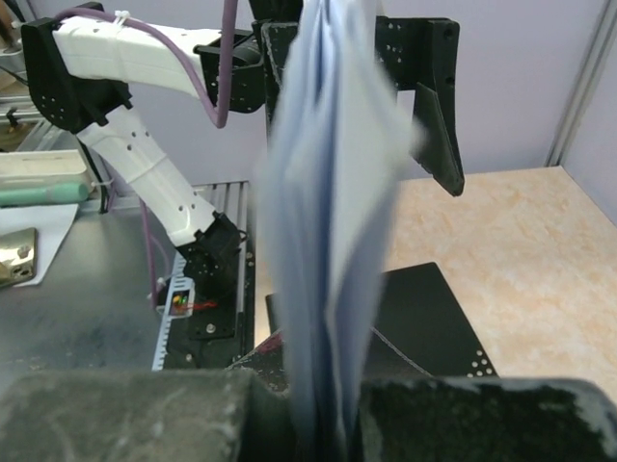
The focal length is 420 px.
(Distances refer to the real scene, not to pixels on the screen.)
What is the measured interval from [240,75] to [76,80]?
0.23 metres

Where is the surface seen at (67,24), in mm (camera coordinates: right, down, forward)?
(-253, -217, 456)

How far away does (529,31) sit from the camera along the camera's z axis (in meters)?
0.76

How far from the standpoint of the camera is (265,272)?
0.75 meters

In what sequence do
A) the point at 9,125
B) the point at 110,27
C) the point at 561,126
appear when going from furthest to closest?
1. the point at 9,125
2. the point at 561,126
3. the point at 110,27

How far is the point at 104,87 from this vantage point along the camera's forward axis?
0.52m

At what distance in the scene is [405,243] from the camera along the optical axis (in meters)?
0.78

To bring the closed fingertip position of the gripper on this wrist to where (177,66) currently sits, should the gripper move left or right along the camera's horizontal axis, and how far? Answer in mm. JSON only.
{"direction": "left", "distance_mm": 134}

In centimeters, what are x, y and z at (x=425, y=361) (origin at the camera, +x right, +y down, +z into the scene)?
(17.2, 19.2, 59.8)

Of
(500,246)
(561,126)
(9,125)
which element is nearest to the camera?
(500,246)

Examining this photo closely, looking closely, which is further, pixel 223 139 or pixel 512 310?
pixel 223 139

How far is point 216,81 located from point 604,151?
80.2 cm

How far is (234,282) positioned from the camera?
71.5 centimetres

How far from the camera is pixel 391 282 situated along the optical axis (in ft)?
2.34

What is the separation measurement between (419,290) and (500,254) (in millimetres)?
179

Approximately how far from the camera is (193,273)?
65.4 centimetres

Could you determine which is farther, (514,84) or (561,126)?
(561,126)

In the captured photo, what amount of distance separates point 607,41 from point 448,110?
0.73 m

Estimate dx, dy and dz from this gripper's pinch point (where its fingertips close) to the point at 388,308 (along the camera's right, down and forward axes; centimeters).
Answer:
(12.3, 10.5, 52.4)

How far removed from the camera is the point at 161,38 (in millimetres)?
413

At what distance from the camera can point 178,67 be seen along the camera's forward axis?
416 millimetres

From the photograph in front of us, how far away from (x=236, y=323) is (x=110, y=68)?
39.2cm

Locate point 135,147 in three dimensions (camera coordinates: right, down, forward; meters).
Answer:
(-0.222, -0.108, 0.556)

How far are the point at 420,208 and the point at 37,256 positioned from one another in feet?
2.44

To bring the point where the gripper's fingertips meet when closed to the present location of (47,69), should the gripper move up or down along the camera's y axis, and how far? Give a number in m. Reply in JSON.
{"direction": "up", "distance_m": 0.196}

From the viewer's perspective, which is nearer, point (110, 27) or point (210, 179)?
point (110, 27)

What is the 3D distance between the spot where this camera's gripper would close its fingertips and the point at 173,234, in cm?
50.4
